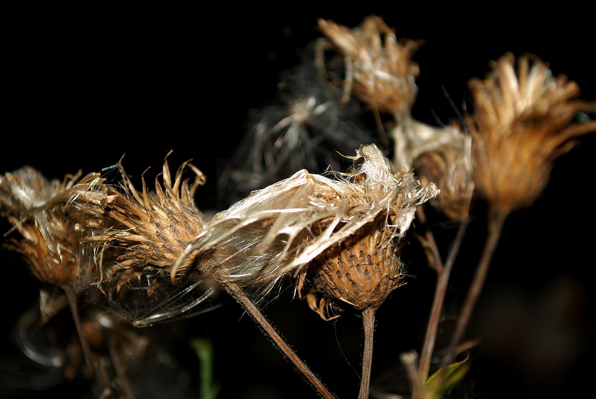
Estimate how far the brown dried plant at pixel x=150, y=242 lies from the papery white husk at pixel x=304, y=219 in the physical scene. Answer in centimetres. I get 1.8 centimetres.
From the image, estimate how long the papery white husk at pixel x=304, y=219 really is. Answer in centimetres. 3.2 centimetres.
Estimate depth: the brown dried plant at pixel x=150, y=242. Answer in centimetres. 5.8 centimetres from the camera.
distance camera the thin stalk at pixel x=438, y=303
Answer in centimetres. Looks like 7.0 centimetres.
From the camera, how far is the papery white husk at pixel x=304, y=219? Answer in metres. The camera is 0.057 metres from the papery white husk at pixel x=304, y=219.
